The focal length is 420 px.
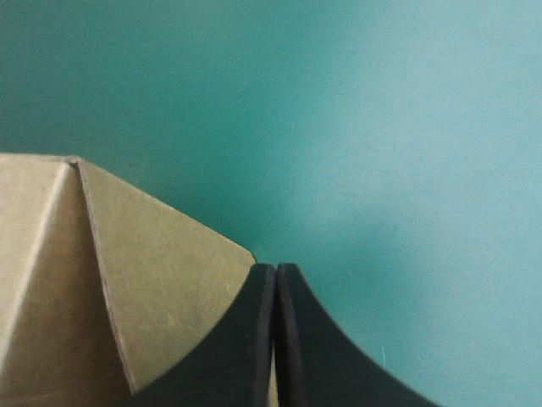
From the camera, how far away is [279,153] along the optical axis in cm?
28.7

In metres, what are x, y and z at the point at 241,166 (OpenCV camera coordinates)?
(-0.020, -0.012, 0.293)

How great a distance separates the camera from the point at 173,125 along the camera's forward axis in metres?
0.307

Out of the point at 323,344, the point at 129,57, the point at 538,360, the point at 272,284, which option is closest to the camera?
the point at 323,344

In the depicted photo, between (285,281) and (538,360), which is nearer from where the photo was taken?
(285,281)

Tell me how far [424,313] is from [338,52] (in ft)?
0.578

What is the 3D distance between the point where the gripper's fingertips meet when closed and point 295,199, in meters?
0.162

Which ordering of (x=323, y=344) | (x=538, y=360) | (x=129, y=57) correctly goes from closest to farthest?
(x=323, y=344) < (x=538, y=360) < (x=129, y=57)

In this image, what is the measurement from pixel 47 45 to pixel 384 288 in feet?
1.036

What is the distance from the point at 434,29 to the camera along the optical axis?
0.270 metres

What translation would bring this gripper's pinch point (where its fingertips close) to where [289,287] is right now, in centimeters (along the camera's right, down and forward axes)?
(0.3, -0.7, -2.1)

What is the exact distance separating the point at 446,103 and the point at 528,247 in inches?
3.85

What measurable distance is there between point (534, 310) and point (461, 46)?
164 mm

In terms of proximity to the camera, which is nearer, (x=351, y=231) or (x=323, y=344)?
(x=323, y=344)

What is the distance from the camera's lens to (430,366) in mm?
254

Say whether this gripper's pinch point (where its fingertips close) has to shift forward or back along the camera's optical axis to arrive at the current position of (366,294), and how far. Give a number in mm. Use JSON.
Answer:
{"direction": "forward", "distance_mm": 143}

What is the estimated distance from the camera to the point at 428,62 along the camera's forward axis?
0.884 feet

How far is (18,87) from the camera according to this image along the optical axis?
34.3cm

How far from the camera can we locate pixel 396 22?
0.907ft

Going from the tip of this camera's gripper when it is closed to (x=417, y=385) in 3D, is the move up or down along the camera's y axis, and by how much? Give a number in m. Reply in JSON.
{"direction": "down", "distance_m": 0.089}

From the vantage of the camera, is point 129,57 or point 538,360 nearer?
point 538,360

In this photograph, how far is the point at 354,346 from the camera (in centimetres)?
7.9

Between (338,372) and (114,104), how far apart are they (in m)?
0.296

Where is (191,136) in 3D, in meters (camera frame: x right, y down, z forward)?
(-0.057, -0.034, 0.302)

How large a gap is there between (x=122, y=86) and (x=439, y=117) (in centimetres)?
22.7

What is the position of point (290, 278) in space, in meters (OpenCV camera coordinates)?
(0.005, 0.024, 0.107)

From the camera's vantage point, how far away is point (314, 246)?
0.276 meters
